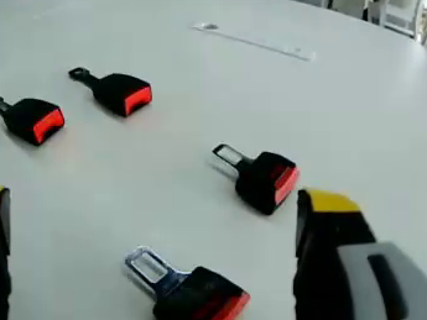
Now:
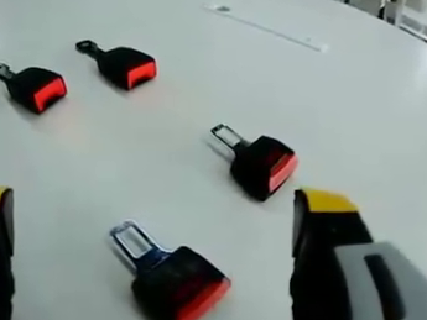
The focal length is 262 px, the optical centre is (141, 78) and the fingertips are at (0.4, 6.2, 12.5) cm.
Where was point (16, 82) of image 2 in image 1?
[12, 114]
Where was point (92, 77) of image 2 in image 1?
[88, 105]
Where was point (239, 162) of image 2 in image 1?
[243, 179]
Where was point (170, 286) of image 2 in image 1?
[191, 306]
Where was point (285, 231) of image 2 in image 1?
[289, 238]
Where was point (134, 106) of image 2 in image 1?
[133, 132]
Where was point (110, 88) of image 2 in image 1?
[107, 115]
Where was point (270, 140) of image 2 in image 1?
[271, 155]
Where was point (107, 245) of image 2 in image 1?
[122, 273]
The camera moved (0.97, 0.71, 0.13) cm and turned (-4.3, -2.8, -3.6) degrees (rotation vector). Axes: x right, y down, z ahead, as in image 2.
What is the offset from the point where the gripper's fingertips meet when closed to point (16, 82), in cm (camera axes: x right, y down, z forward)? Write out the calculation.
In image 1: (12, 114)
Lens distortion: too large to triangulate
Depth ≈ 28.7 cm
Right of the camera ≈ -14.8 cm
Down from the camera ≈ 0.5 cm
From the fingertips = (right, down, depth) − fingertips = (-14.8, 0.5, 28.7) − (0.4, 6.2, 12.5) = (-15.2, -5.7, 16.2) cm
Between the fingers? no
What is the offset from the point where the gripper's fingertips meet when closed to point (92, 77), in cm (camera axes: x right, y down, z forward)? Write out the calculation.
In image 1: (88, 105)
Lens distortion: small
With the camera's turn undone = (88, 105) rotated by (4.3, 2.8, 3.6) degrees = (100, 82)
Shift in x = 100 − 92 = 8 px, too small to triangulate
Depth ≈ 34.2 cm
Right of the camera = (x − centre x) × depth ÷ focal length = (92 − 141) × 34.2 ÷ 262 = -6.4 cm
Down from the camera = (y − centre y) × depth ÷ focal length = (77 − 78) × 34.2 ÷ 262 = -0.1 cm
From the fingertips = (right, down, depth) − fingertips = (-6.4, -0.1, 34.2) − (0.4, 6.2, 12.5) = (-6.8, -6.3, 21.7) cm
Between the fingers? no
